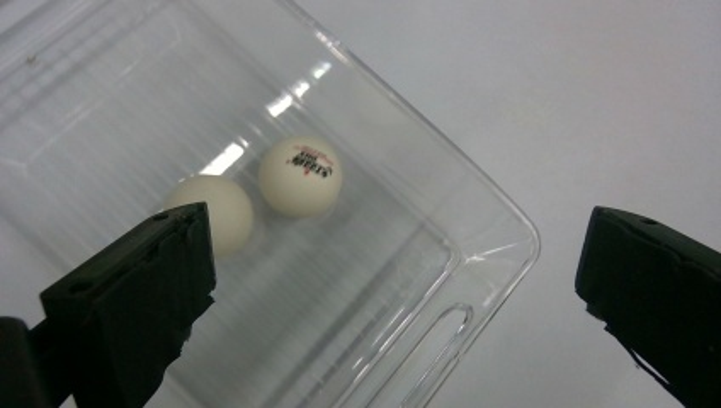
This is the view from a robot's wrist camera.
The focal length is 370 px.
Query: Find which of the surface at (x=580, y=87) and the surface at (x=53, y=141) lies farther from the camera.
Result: the surface at (x=580, y=87)
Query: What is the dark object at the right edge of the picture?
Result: A gripper finger
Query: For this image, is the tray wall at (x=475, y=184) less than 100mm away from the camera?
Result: no
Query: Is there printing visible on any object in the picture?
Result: Yes, there is.
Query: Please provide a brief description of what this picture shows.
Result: Two off-white balls rest in a clear plastic tray on a pale surface, with dark gripper fingers visible at the left and right edges.
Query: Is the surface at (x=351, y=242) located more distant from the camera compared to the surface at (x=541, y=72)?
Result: no
